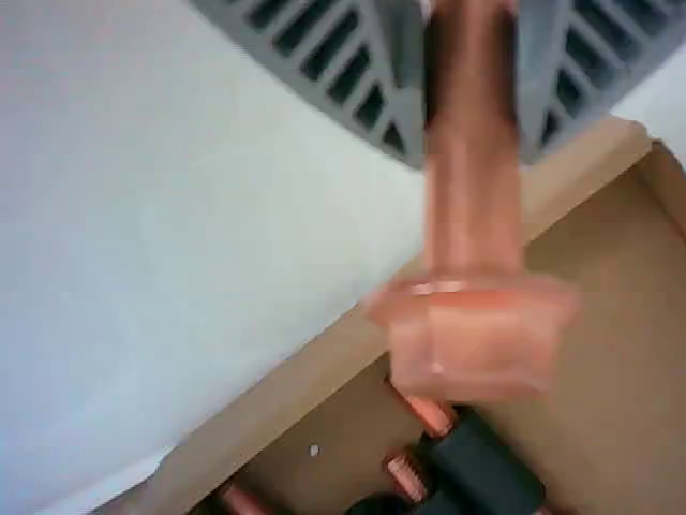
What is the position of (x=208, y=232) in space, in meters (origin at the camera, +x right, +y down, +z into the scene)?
(-0.067, -0.010, 0.264)

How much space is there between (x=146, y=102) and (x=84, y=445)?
7.39 inches

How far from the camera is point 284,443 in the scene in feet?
0.800

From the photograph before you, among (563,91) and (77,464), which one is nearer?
(563,91)

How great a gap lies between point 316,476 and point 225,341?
81mm

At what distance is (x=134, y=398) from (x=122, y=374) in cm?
1.4

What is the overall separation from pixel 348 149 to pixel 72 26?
175 millimetres

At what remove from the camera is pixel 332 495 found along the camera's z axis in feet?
0.787

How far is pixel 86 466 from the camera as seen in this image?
0.251 meters

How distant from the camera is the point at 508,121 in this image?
8.3 centimetres

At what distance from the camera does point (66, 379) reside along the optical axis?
258mm

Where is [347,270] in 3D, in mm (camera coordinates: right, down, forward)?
(9, 10, 258)

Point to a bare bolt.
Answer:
(471, 268)

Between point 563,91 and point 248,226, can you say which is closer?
point 563,91

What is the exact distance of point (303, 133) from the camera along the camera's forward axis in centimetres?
26.9

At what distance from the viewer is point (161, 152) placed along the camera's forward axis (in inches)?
10.74

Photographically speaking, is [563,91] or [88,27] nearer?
[563,91]

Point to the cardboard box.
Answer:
(323, 369)

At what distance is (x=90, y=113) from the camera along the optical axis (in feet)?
0.912
